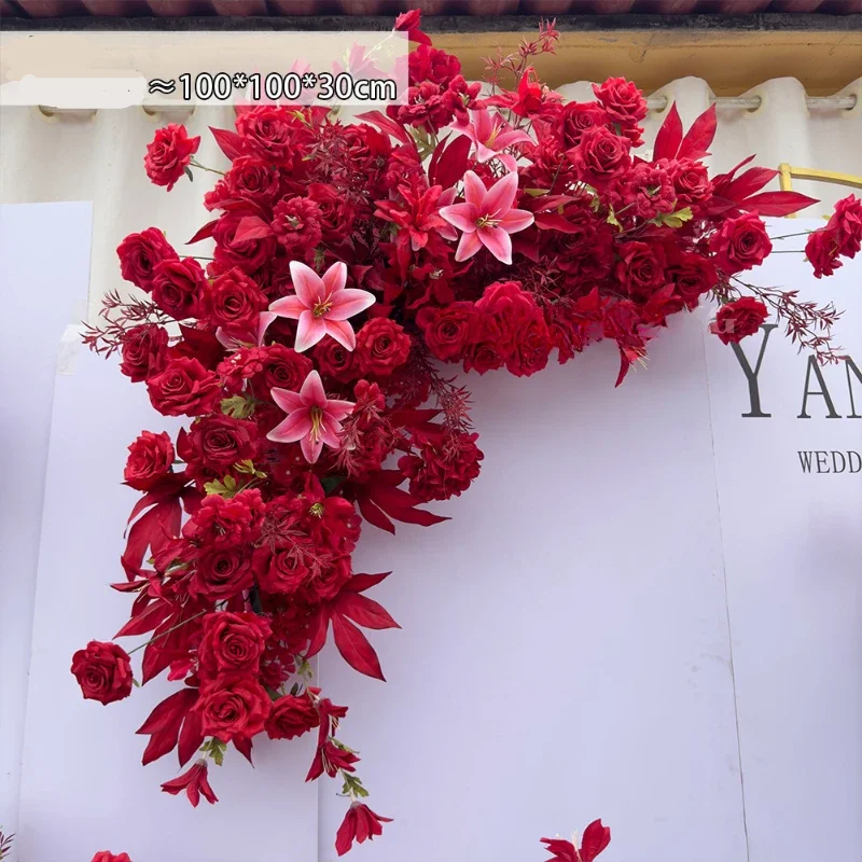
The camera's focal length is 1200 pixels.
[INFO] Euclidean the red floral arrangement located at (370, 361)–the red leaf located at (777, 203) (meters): 0.66
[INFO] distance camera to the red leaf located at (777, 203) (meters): 1.74
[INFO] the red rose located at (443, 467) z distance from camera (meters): 1.61
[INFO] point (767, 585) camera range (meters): 1.73
